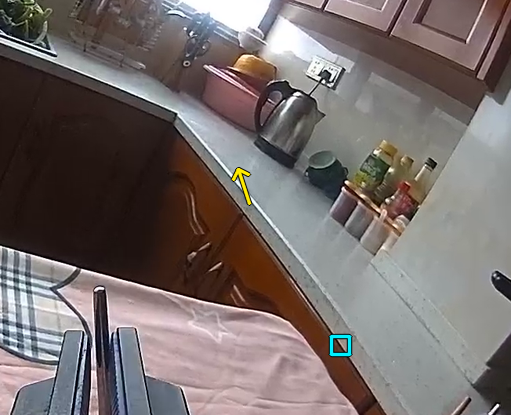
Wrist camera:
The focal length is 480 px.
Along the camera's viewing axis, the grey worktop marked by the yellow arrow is 1101 mm out.
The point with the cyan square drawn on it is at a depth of 669 mm.
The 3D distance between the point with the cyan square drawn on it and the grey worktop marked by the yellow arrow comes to 539 mm.
